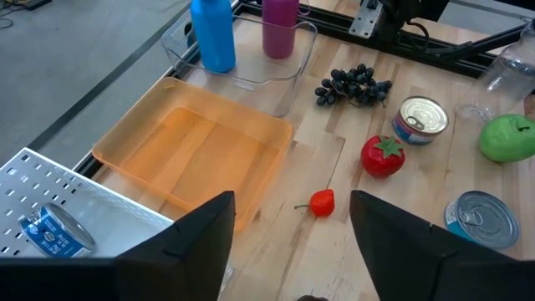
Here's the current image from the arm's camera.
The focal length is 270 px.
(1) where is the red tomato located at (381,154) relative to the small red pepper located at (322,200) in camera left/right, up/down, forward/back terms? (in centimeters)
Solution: 9.3cm right, 6.7cm up and 1.5cm forward
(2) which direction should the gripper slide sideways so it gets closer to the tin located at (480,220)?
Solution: Right
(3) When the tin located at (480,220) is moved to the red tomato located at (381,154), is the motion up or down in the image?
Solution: Up
